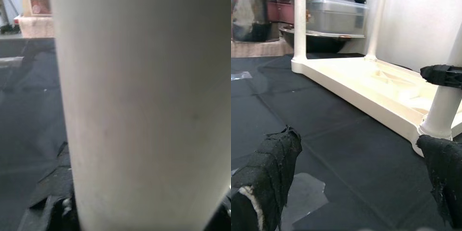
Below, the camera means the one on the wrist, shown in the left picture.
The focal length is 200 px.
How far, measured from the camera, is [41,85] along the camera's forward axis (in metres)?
0.309

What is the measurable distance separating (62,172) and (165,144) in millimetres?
39

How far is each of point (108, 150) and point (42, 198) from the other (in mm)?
29

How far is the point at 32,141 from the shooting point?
0.220 metres

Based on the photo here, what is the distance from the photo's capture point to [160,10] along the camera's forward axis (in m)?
0.035

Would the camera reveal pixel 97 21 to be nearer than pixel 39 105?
Yes

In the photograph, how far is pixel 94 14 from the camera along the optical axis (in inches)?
1.47

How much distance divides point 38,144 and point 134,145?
196 millimetres

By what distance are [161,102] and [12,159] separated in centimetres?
20.4

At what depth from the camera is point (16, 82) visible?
0.314 metres

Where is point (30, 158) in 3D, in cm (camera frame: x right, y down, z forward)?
(-9.0, 4.5, 20.3)

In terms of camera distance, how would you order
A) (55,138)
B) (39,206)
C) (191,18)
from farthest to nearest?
(55,138) > (39,206) > (191,18)

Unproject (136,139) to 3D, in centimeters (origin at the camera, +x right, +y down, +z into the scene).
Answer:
(0.5, 0.6, 4.6)

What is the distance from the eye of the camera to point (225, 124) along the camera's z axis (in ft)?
0.141

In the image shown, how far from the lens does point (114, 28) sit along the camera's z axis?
3.8cm

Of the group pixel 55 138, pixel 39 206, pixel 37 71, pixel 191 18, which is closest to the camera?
pixel 191 18

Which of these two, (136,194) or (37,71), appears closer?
(136,194)

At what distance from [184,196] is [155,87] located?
34mm

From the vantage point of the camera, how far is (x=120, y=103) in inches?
1.69

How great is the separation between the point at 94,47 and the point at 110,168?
3.1 cm

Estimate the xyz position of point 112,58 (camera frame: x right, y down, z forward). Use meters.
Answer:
(-0.001, -0.012, 0.040)

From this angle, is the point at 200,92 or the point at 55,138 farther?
the point at 55,138

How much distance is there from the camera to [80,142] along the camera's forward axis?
5.3 cm
